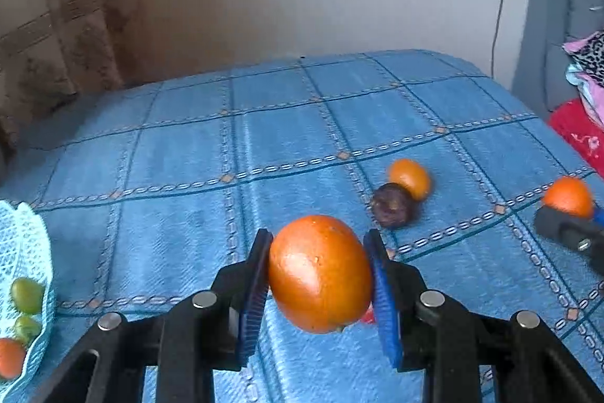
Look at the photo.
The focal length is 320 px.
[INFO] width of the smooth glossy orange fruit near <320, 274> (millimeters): 32
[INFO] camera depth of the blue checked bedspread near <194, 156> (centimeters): 34.8
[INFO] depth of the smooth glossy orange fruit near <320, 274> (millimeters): 91
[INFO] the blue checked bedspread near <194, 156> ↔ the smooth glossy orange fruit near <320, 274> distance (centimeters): 29.4
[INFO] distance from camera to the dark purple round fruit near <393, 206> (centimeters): 26.7
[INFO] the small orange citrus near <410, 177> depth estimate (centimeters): 28.6
